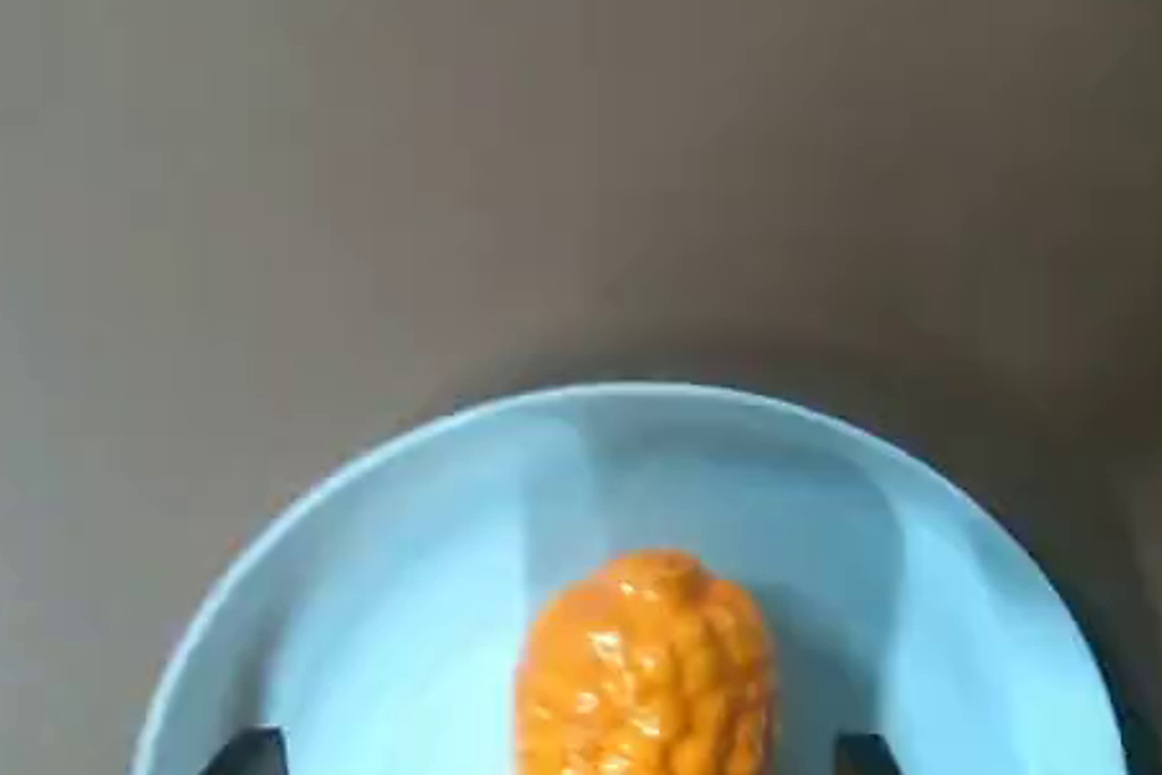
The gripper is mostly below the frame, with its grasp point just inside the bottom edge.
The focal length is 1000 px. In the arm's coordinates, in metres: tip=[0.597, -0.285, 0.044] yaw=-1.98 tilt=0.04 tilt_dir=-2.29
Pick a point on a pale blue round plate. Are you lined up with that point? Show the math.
Pale blue round plate: pixel (375, 630)
Spot straight below the gripper: (567, 743)
Error right in the image: about -0.037 m
Error up in the image: about 0.006 m
Image right, in the arm's axes = (cos(yaw), sin(yaw)) = (cos(-1.98), sin(-1.98)) = (-0.398, -0.917)
Image up, in the arm's axes = (-sin(yaw), cos(yaw)) = (0.917, -0.398)
Move = error right * image right + error up * image up = -0.037 * (-0.398, -0.917) + 0.006 * (0.917, -0.398) = (0.020, 0.032) m
New position = tip + move = (0.597, -0.285) + (0.020, 0.032) = (0.617, -0.253) m
Distance to move = sqrt(0.020^2 + 0.032^2) = 0.038 m
Lined up (within 0.02 m)? 0.038 >= 0.02, so no
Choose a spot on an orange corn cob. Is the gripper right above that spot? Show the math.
Orange corn cob: pixel (645, 732)
Spot straight below the gripper: (567, 743)
Error right in the image: about 0.012 m
Error up in the image: about 0.003 m
Image right, in the arm's axes = (cos(yaw), sin(yaw)) = (cos(-1.98), sin(-1.98)) = (-0.398, -0.917)
Image up, in the arm's axes = (-sin(yaw), cos(yaw)) = (0.917, -0.398)
Move = error right * image right + error up * image up = 0.012 * (-0.398, -0.917) + 0.003 * (0.917, -0.398) = (-0.002, -0.012) m
New position = tip + move = (0.597, -0.285) + (-0.002, -0.012) = (0.595, -0.297) m
Distance to move = sqrt((-0.002)^2 + (-0.012)^2) = 0.012 m
Lined up (within 0.02 m)? 0.012 < 0.02, so yes
